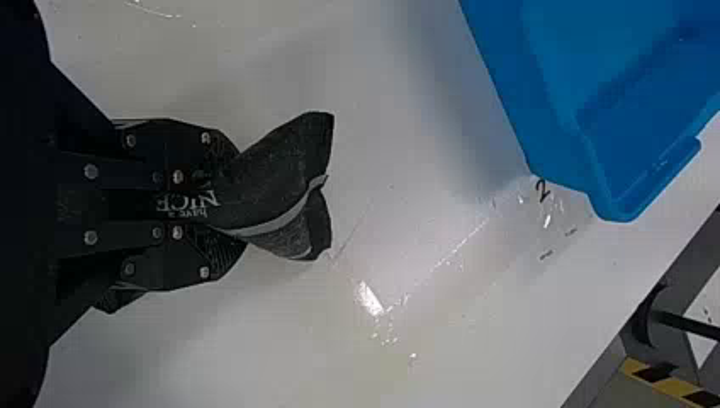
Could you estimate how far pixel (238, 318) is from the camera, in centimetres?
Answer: approximately 21.4 centimetres
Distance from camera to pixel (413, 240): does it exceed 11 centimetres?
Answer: yes
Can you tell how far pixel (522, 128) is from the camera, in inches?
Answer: approximately 11.1 inches
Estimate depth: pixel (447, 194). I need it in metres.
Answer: approximately 0.274 metres
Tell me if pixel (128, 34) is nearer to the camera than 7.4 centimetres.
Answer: no
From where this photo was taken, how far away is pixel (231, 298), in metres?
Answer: approximately 0.212 metres
